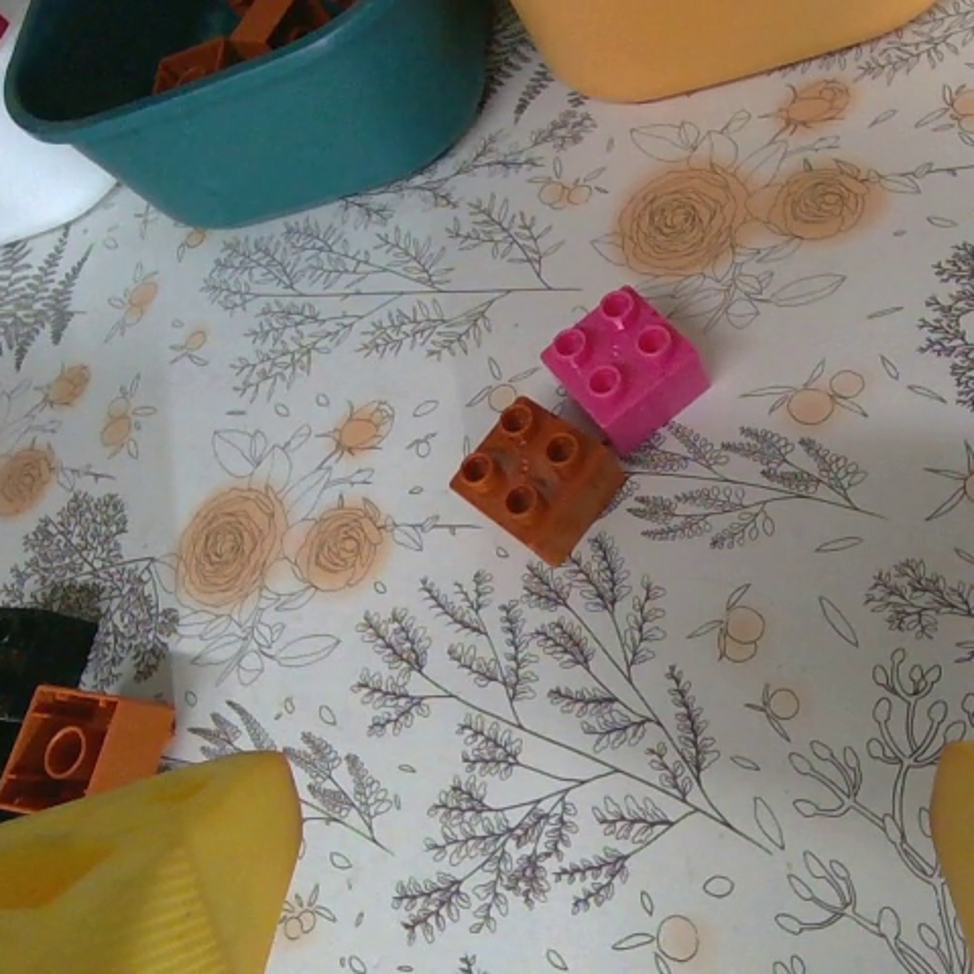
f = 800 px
Before approaching the dark teal rounded plastic tray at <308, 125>, how far must I move horizontally and vertically to be lined up? Roughly is fine.
9 cm to the left, 7 cm up.

Project the fingertip-to-pink lego at <625, 364> vector onto the approach axis: how long is it? Roughly is fine.
13 cm.

Tell the distance of the fingers tips to the orange-brown lego at <539, 476>. Roughly is fine.
12 cm.

So how far away from us is the dark teal rounded plastic tray in this picture? Roughly is fine.
25 cm.

